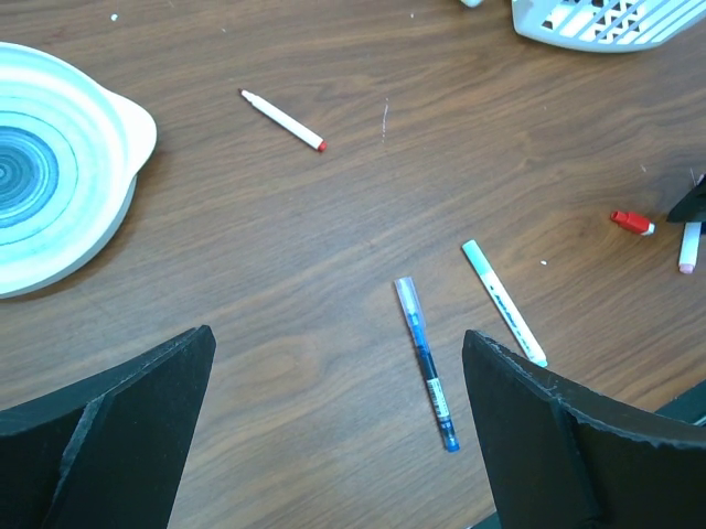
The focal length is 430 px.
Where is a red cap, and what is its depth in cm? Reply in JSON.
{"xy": [631, 220], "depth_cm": 40.5}
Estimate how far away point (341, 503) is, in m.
0.314
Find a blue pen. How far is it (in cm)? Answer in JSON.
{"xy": [405, 285], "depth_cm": 35.2}
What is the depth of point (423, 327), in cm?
34.9
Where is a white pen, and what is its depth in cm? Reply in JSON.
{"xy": [268, 109], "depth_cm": 36.1}
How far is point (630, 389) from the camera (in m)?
0.382
